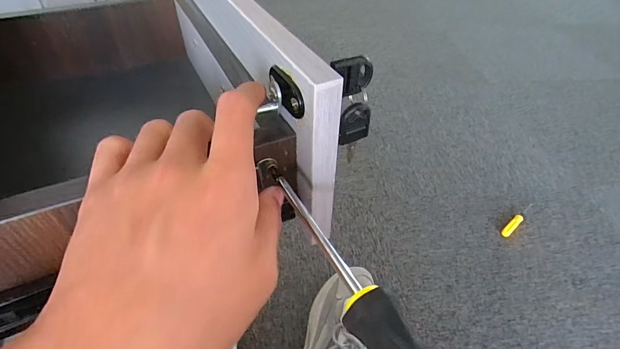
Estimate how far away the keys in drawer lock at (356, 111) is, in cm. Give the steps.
Opposite edges: (338, 59), (350, 162)
Physical size ≈ 6.8 cm
Size in the image = √((350 - 338)² + (162 - 59)²) = 104 px
Focal length ≈ 340 px
Depth = focal length · physical size / size in the image = 340 · 6.8 / 104 = 22.2 cm
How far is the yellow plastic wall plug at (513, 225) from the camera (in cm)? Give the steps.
Opposite edges: (521, 215), (502, 236)
Physical size ≈ 6.3 cm
Size in the image = √((521 - 502)² + (236 - 215)²) = 28 px
Depth = focal length · physical size / size in the image = 340 · 6.3 / 28 = 76.5 cm
